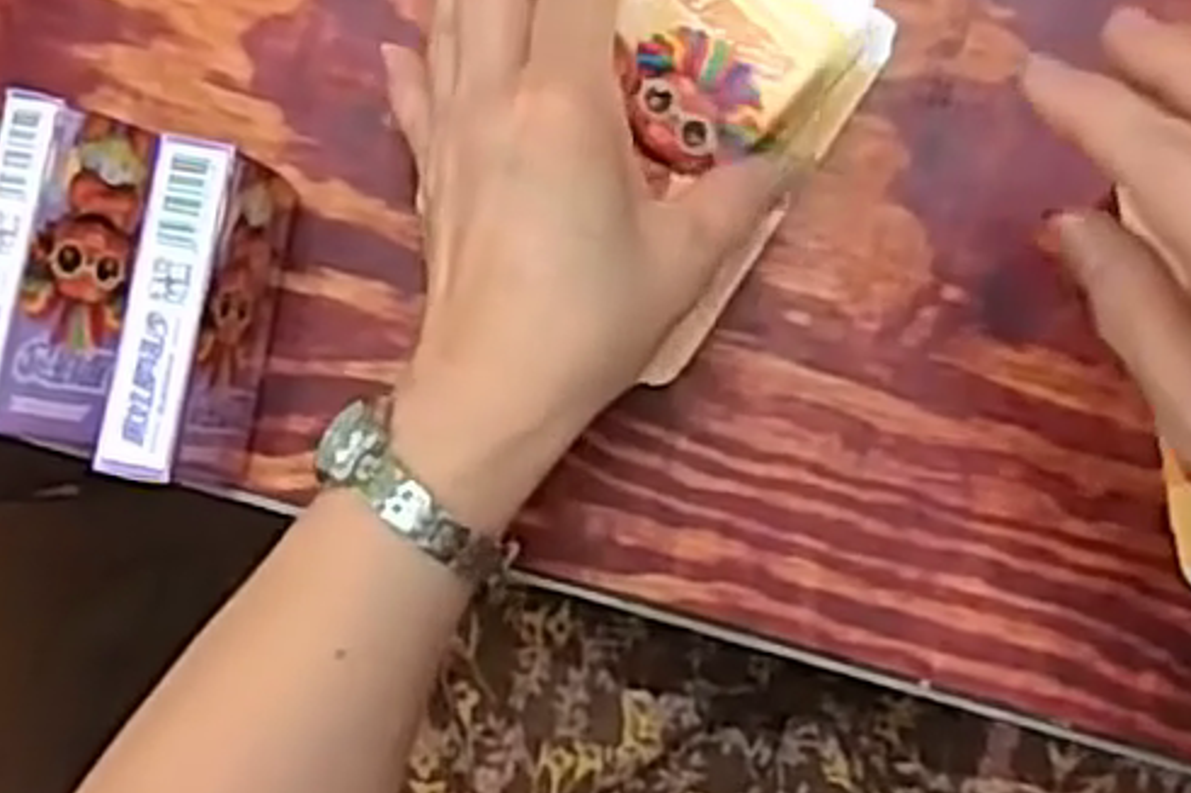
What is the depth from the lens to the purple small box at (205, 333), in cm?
44.3
